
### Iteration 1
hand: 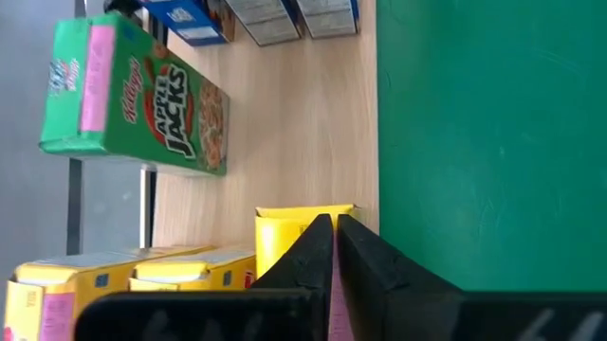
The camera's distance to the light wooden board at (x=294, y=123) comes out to 253 millimeters.
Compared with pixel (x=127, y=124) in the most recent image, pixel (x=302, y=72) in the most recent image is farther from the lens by 95 millimeters.

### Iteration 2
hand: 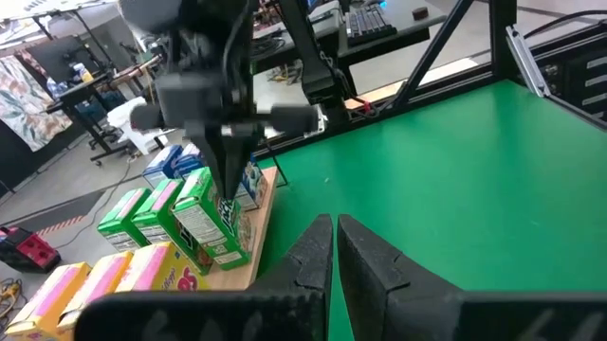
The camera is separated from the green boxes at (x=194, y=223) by 364 millimeters.
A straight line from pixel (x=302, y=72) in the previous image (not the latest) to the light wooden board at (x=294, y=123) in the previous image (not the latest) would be 44 millimeters long.
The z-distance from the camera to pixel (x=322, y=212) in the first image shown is 117 millimeters.
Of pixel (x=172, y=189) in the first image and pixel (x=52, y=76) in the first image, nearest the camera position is pixel (x=52, y=76) in the first image.
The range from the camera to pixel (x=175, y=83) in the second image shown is 238 millimeters.
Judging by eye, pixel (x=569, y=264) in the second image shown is 315 millimeters from the camera.
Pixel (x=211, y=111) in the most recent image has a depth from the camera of 244 millimeters.
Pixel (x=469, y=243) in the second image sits 373 millimeters from the camera.
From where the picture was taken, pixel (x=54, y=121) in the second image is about 4909 millimeters away.
